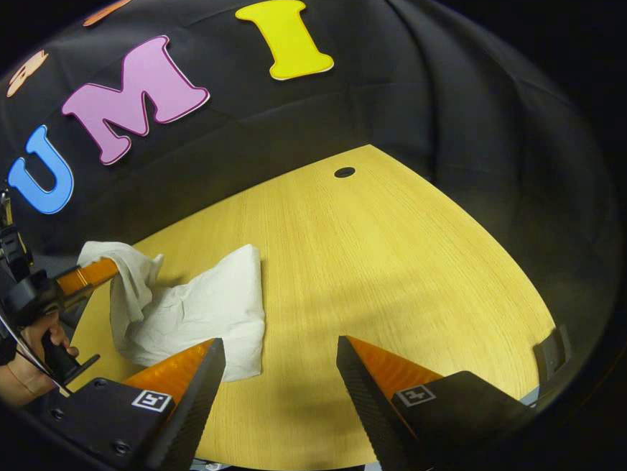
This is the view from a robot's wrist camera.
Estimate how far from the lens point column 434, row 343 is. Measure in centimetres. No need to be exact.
In this image, the depth of point column 434, row 343 is roughly 21 centimetres.
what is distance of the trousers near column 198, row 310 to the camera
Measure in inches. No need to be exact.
Measured from the camera, the trousers near column 198, row 310 is 14 inches away.
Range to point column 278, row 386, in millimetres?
The range from the camera to point column 278, row 386 is 223 millimetres.
